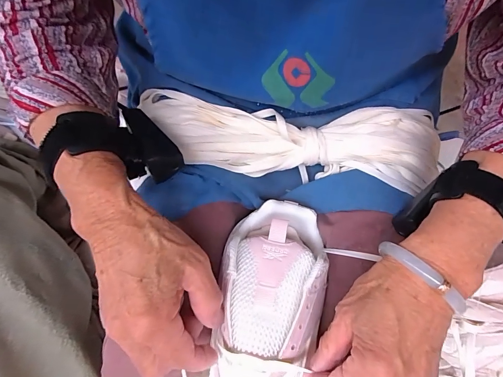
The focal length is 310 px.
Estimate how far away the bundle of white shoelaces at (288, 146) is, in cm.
32.9
